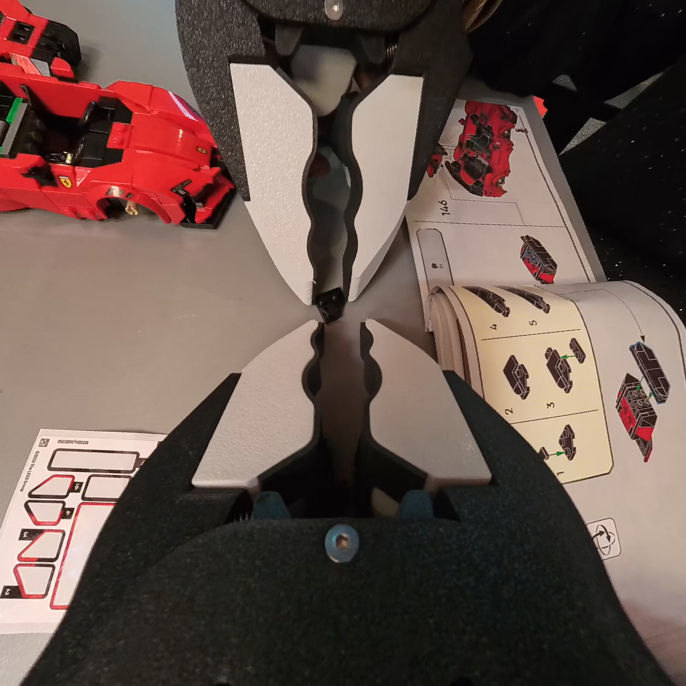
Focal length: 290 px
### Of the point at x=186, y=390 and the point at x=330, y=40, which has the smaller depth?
The point at x=330, y=40 is in front.

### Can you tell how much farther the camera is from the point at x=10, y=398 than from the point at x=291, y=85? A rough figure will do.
Estimated 2 cm.

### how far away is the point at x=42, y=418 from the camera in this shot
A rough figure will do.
About 12 cm from the camera.

